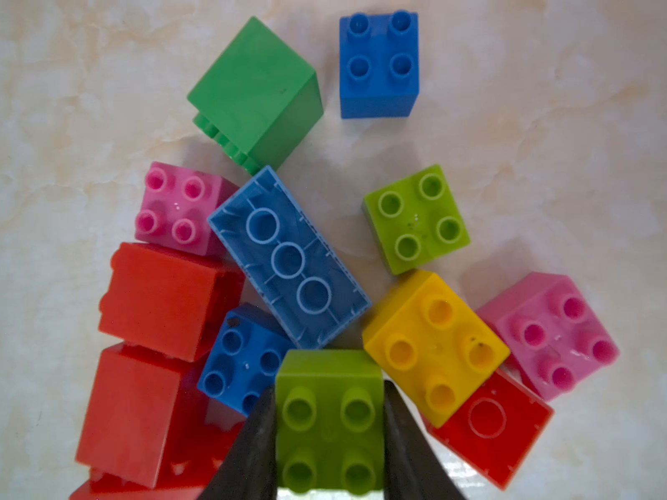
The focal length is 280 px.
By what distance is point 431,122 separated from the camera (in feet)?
0.41

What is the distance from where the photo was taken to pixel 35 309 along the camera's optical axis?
0.14 m

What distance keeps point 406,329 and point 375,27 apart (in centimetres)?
10.6

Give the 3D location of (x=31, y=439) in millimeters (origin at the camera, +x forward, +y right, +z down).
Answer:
(136, -146, 86)

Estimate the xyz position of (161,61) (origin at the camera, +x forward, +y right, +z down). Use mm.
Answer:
(134, -85, -87)

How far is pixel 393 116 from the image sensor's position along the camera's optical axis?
0.12 metres

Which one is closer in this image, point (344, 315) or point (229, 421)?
point (344, 315)

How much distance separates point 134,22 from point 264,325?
0.505 feet

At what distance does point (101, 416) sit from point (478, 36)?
0.21 metres

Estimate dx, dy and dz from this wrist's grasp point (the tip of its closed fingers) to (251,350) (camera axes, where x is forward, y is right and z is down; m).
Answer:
(0.015, -0.032, -0.011)

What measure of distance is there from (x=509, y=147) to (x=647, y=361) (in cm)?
10.1

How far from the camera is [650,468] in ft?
0.39

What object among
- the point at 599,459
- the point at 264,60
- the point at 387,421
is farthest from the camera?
the point at 599,459

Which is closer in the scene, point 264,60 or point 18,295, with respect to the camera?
point 264,60

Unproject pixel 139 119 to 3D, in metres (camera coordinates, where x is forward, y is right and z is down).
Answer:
(0.135, -0.095, -0.060)

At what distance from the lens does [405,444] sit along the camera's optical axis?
68mm

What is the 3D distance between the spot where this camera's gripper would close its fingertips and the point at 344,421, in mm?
18

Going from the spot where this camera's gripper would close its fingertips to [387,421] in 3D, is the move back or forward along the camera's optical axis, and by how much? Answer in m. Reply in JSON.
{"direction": "back", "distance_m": 0.018}

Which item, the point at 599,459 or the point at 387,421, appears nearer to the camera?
the point at 387,421

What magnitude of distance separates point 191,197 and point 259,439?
8.3 centimetres

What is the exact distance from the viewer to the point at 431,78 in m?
0.13

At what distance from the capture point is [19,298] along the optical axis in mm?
138

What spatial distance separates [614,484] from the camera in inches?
4.73

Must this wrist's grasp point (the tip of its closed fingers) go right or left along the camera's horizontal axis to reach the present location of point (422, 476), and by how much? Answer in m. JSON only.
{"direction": "right", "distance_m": 0.019}

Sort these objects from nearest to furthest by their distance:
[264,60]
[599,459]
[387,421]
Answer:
[387,421]
[264,60]
[599,459]

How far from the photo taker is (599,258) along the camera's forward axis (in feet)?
0.40

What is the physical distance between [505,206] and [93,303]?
19.7 centimetres
